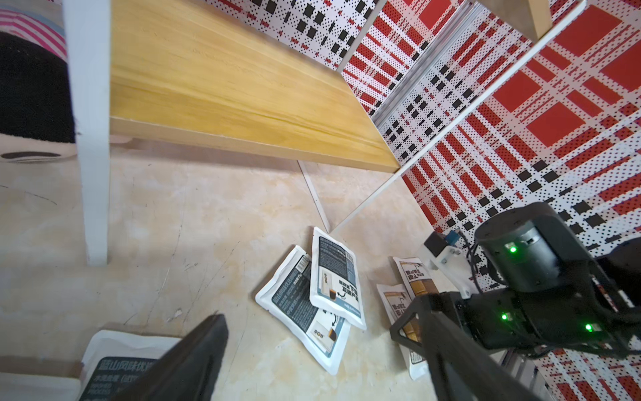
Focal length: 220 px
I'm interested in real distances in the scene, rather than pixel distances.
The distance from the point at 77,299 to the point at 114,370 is 6.3 cm.
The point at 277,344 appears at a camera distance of 24.5 cm.
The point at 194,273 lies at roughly 23.9 cm from the camera.
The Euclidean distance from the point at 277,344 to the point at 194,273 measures 11.5 cm.
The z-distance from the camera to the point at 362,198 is 51.1 cm.
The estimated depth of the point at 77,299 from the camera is 18.2 cm.
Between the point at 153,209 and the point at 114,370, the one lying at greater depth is the point at 153,209.
